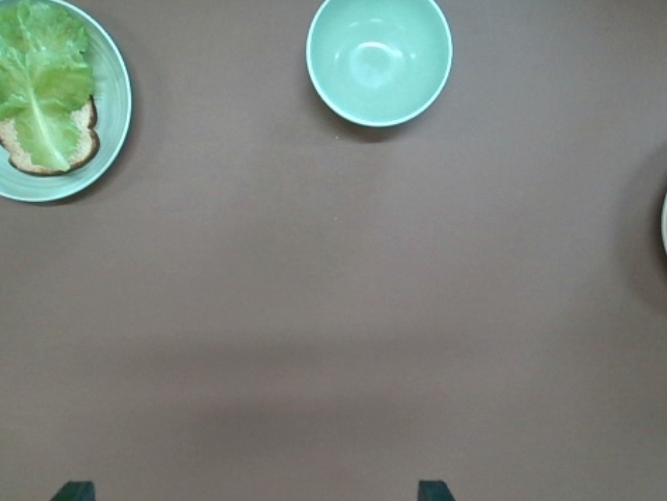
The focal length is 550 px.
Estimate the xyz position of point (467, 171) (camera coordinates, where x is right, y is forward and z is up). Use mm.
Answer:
(137, 582, 81)

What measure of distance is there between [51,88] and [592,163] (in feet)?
1.809

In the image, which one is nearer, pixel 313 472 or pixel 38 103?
pixel 38 103

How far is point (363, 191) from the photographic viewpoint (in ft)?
1.886

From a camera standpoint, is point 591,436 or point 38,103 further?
point 591,436

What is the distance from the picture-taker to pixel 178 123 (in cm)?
55.9

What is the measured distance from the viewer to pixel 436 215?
0.581 meters

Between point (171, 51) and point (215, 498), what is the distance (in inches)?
18.75

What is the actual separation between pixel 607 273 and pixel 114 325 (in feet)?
1.720

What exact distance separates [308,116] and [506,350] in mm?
323

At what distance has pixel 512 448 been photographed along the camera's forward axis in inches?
23.49

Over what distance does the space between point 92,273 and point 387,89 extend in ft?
1.173

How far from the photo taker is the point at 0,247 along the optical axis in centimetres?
55.0

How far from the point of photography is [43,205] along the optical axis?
552 mm

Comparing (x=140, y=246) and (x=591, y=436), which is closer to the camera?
(x=140, y=246)

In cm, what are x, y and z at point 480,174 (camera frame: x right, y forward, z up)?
(15.0, 58.3, 7.8)

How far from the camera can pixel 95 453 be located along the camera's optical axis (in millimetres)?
565

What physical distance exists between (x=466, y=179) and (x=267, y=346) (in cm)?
27.0

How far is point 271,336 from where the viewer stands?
573 mm

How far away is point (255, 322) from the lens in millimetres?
571

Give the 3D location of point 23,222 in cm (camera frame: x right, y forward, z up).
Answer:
(-32.5, 55.1, 3.0)
